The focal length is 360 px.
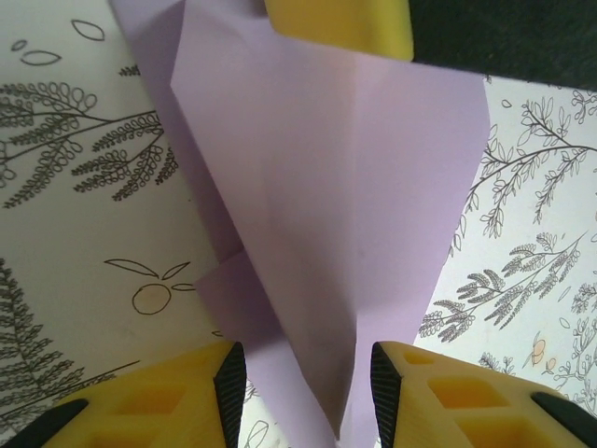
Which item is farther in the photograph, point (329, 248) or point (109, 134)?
point (329, 248)

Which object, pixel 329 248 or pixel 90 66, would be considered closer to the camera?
pixel 90 66

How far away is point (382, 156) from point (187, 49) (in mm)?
61

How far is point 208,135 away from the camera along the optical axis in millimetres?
84

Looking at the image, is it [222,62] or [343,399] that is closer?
[222,62]

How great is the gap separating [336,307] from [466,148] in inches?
2.85

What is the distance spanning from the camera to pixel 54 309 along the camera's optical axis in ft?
0.255

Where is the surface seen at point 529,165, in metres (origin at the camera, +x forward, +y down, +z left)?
(0.145, -0.024, -0.091)

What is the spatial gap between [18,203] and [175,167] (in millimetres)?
31

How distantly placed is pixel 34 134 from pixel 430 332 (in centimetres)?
13.5

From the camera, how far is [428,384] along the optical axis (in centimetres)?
6.7

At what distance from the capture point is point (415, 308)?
5.15 inches

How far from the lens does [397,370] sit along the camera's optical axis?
0.072 metres

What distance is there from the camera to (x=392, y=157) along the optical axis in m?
0.111

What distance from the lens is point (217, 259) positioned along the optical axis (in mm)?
92

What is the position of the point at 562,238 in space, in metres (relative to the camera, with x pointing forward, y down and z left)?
(0.168, 0.006, -0.121)

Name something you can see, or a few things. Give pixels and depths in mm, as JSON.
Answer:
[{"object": "lavender paper", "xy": [326, 205], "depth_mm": 102}, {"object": "desk", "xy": [75, 234], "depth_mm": 76}]

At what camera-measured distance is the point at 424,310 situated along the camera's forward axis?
134mm
